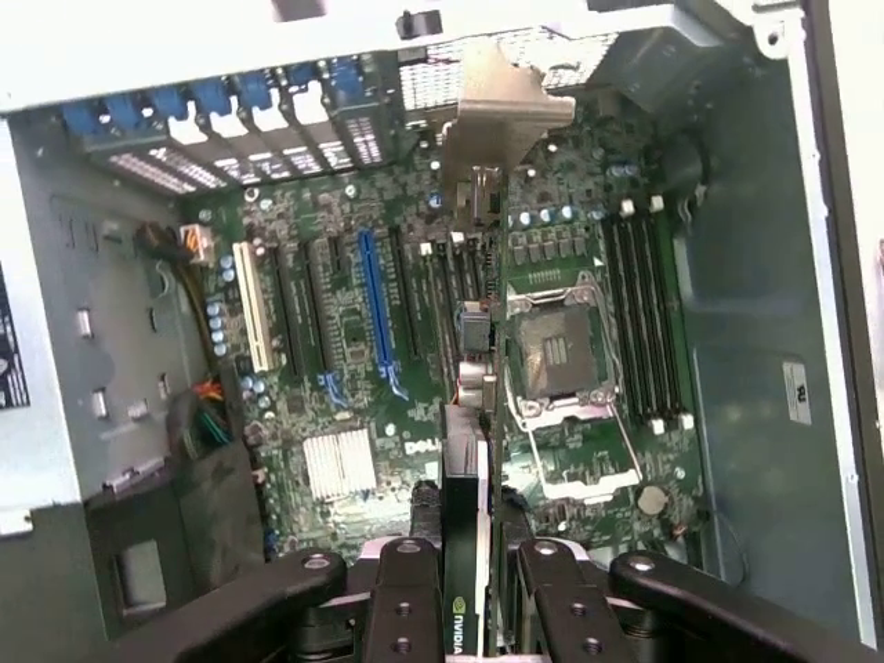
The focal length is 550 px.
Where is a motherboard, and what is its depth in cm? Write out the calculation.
Pixel: (341, 283)
Edge pixels: (239, 392), (678, 312)
Size in pixels = √((678 − 239)² + (392 − 312)²) = 446 px
Real size ≈ 30.5 cm
Distance from the camera = focal length × real size / size in pixels = 550 × 30.5 / 446 = 37.6 cm
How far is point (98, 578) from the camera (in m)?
0.230
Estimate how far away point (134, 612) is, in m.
0.243
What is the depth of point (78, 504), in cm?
22.8
